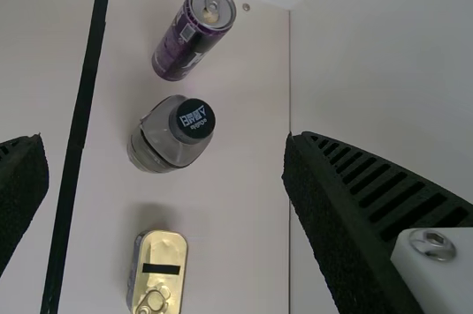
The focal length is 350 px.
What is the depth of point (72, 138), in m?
0.428
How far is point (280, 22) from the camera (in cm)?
59.4
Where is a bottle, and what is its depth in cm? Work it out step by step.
Pixel: (172, 133)
Edge pixels: (150, 112), (194, 160)
Apparent size = √((194 − 150)² + (160 − 112)²) = 65 px
Real size ≈ 6.4 cm
Distance = focal length × real size / apparent size = 350 × 6.4 / 65 = 34.5 cm
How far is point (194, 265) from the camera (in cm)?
44.3
